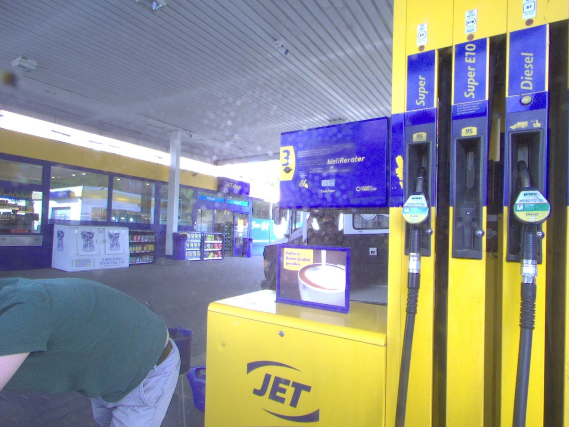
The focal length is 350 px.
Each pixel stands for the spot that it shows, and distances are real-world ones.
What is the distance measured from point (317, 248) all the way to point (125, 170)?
323 inches

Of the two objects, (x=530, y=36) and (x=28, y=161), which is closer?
(x=530, y=36)

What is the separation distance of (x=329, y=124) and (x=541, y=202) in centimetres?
76

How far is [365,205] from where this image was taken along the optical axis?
147cm

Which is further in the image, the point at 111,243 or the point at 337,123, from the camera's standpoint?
the point at 111,243

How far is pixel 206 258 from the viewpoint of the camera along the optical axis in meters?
14.1

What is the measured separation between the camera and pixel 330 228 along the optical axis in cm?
577

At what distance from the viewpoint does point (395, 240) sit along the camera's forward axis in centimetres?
157

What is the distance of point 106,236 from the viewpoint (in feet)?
33.1

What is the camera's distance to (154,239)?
11.9m

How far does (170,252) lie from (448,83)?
1209cm

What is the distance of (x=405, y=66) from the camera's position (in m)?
1.19

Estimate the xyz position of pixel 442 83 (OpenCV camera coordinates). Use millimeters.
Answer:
(572, -450, 1290)

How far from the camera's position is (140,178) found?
12.1m

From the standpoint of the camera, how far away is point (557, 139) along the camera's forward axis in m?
1.18

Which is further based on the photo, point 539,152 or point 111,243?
point 111,243

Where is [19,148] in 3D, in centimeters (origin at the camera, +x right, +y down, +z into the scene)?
(-691, -162, 890)

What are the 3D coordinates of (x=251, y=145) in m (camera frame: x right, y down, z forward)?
(-1.36, -2.65, 14.18)

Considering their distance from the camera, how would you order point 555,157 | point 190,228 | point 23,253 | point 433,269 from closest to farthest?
1. point 555,157
2. point 433,269
3. point 23,253
4. point 190,228

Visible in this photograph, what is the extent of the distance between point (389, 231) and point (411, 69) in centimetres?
60

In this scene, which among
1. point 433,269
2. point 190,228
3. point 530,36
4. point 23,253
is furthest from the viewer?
point 190,228

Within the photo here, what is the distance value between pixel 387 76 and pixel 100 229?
34.5ft

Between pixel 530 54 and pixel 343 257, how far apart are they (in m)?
5.00
